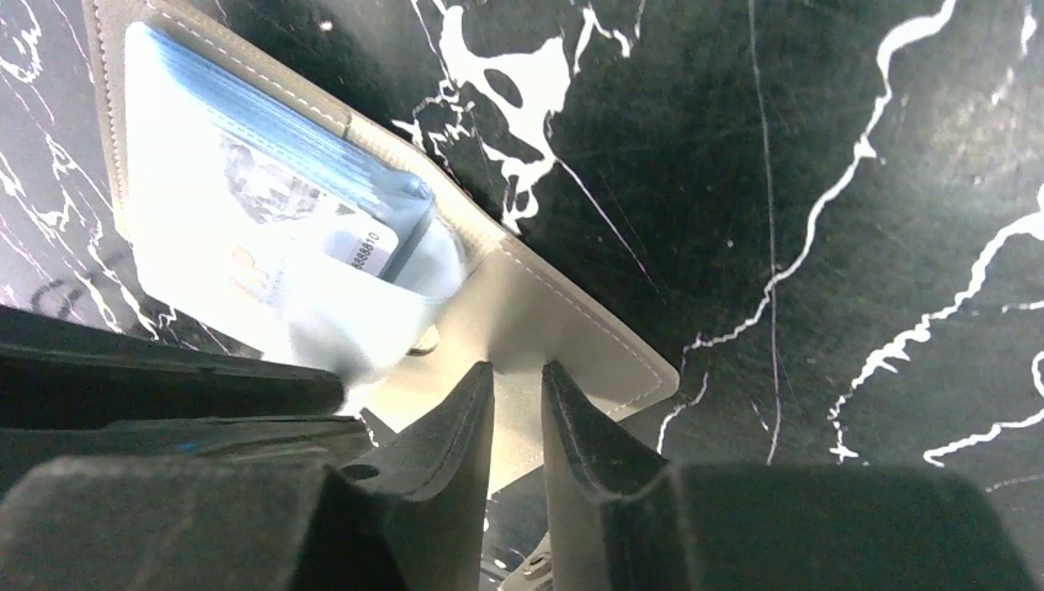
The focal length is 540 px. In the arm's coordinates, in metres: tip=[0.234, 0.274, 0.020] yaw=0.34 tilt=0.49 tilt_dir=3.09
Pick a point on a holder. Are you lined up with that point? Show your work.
Holder: pixel (580, 339)
Where the gripper would land: (523, 357)
Offset right in the picture ≈ 0.015 m
Offset up in the picture ≈ 0.014 m
Picture right, in the arm's axes = (cos(yaw), sin(yaw)) = (cos(0.34), sin(0.34)) = (0.943, 0.333)
Picture up, in the arm's axes = (-sin(yaw), cos(yaw)) = (-0.333, 0.943)
Move = offset right · picture right + offset up · picture up = 0.015 · (0.943, 0.333) + 0.014 · (-0.333, 0.943) = (0.009, 0.018) m
Goal = tip + move = (0.234, 0.274) + (0.009, 0.018) = (0.243, 0.292) m
Length of the move = √(0.009² + 0.018²) = 0.02012 m
Lined up (within 0.02 m)? 0.02012 ≥ 0.02, so no
